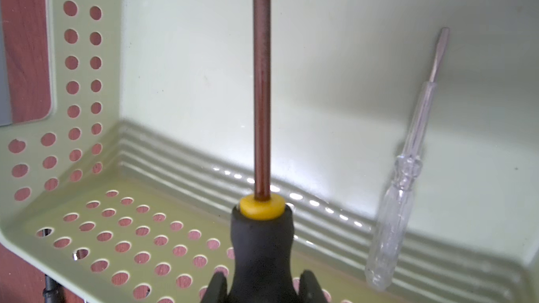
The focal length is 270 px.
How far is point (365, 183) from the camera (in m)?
0.151
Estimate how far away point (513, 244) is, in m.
0.133
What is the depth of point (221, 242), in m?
0.178
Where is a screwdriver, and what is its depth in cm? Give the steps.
Location: (394, 211)
Edge pixels: (375, 289), (437, 39)
Apparent span = √((437 - 375)² + (289 - 39)²) = 258 px
True span ≈ 13.5 cm
Depth = focal length · true span / apparent span = 270 · 13.5 / 258 = 14.1 cm
